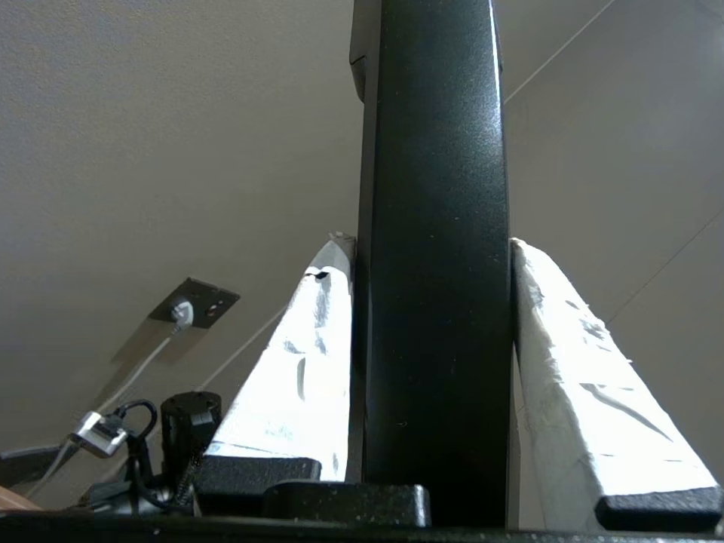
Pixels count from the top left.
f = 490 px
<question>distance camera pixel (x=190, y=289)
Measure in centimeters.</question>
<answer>79.6 centimeters</answer>
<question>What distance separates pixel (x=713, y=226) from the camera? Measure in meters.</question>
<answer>0.922 meters</answer>
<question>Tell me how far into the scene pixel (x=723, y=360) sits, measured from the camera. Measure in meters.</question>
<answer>0.881 meters</answer>
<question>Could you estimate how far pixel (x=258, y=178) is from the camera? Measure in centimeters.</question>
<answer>71.6 centimeters</answer>
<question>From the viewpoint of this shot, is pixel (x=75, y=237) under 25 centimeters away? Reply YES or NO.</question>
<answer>NO</answer>
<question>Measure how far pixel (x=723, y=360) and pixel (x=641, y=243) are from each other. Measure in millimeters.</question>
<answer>260 millimeters</answer>
